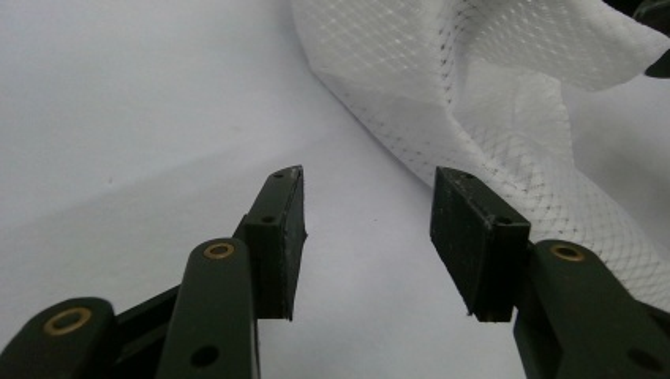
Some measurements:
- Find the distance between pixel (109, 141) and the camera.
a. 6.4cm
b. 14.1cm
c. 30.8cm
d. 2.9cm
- b
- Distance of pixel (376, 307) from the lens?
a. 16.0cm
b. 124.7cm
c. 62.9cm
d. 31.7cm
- a
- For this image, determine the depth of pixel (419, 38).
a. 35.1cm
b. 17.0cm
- b
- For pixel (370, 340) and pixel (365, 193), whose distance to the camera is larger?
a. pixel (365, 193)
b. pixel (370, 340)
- a
